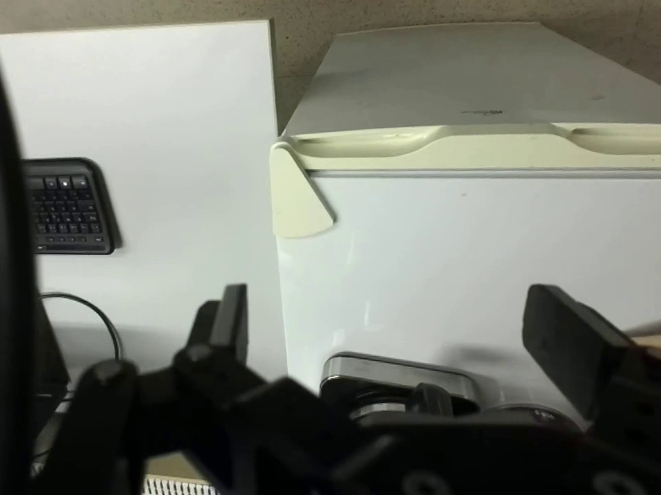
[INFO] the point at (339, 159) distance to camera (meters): 0.567
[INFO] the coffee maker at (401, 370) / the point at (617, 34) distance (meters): 0.983
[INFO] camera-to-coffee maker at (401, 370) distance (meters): 0.678
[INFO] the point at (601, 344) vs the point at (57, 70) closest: point at (601, 344)
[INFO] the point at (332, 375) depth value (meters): 0.688
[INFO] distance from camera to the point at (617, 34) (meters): 1.184
